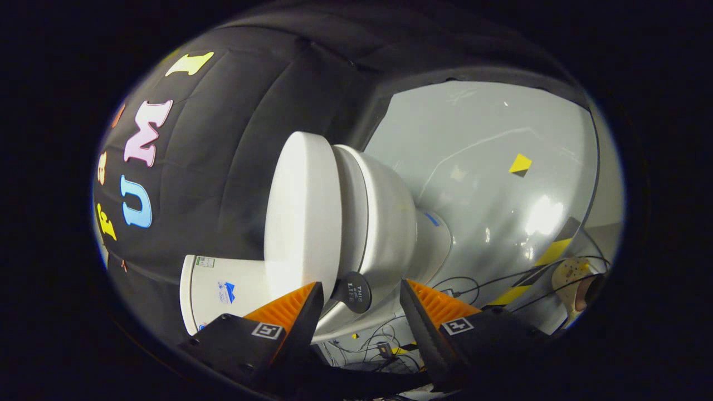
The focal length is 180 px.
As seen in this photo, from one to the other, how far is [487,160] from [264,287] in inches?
31.04

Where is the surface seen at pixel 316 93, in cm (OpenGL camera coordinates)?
(-23.3, 64.4, -73.0)

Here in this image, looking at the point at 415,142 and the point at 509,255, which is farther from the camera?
the point at 415,142

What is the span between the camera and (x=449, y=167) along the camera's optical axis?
49.8 cm

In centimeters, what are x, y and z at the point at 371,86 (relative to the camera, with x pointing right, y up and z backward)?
(5.6, 79.6, -83.7)

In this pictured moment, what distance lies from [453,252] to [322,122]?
89.2 centimetres

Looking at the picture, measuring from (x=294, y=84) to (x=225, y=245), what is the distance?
42.09 inches

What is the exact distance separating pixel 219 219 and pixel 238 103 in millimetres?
668

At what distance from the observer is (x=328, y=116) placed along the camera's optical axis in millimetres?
844

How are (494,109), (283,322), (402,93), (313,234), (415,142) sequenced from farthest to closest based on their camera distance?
1. (402,93)
2. (415,142)
3. (494,109)
4. (313,234)
5. (283,322)

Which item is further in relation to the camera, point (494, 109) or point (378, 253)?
point (494, 109)

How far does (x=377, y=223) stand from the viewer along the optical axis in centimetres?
18.7

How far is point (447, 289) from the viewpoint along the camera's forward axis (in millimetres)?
403

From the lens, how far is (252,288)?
42.6 centimetres

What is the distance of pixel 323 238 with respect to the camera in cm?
16.6

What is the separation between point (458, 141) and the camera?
1.567 ft

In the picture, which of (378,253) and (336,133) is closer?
(378,253)

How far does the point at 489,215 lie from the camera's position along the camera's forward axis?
1.213 ft

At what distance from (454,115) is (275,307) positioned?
705 mm

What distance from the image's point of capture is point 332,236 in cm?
16.9

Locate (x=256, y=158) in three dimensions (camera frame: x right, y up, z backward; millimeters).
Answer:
(-503, 247, -726)

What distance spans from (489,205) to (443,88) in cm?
56.8

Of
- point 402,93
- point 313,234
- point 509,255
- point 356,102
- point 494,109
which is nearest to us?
point 313,234
